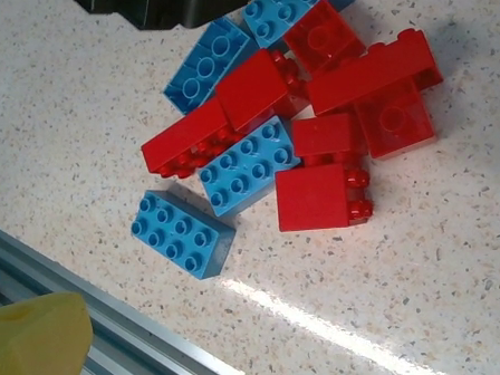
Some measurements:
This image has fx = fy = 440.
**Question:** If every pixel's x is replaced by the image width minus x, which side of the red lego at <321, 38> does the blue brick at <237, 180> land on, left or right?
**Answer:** Right

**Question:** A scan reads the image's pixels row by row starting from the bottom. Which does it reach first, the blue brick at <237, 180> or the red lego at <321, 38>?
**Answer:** The blue brick

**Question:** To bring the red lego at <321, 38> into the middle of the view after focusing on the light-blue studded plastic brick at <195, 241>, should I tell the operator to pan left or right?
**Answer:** Right

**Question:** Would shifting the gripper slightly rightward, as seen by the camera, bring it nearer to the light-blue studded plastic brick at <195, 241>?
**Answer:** No

